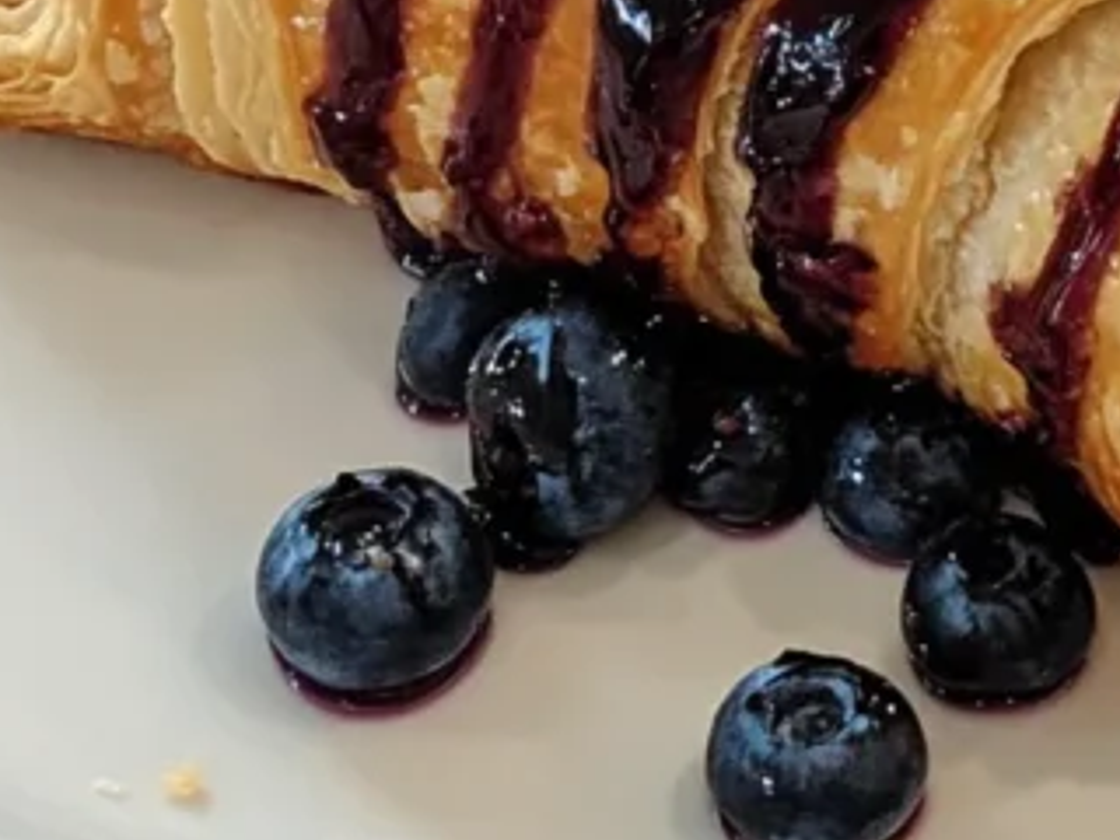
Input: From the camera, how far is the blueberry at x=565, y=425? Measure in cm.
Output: 31.9 centimeters
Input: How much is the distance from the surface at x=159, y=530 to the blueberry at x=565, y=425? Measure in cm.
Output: 2.7 centimeters
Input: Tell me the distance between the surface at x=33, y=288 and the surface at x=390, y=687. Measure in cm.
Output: 4.4 centimeters
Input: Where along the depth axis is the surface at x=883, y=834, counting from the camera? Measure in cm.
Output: 30.3 centimeters
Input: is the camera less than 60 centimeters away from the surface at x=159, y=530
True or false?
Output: true
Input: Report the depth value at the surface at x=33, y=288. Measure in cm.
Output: 34.0 centimeters
